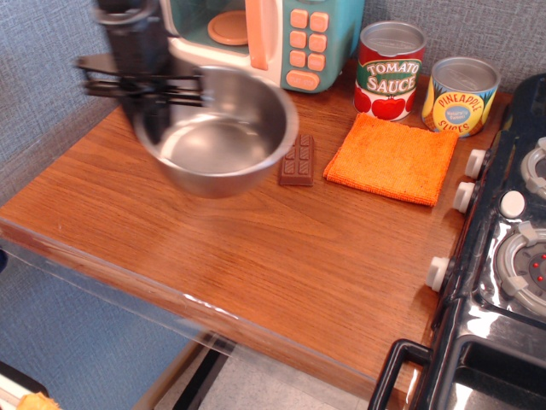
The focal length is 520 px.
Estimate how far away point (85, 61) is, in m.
0.387
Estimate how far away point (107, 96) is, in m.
0.398
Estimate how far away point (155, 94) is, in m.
0.385
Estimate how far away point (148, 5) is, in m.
0.342
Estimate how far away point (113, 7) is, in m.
0.332
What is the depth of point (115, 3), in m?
0.330
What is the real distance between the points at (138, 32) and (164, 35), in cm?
3.2
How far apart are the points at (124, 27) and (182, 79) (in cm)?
5.1
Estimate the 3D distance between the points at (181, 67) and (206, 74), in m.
0.022
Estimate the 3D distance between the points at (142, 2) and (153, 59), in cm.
3.9
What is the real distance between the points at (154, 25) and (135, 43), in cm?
2.0
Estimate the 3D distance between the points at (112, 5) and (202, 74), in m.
0.072
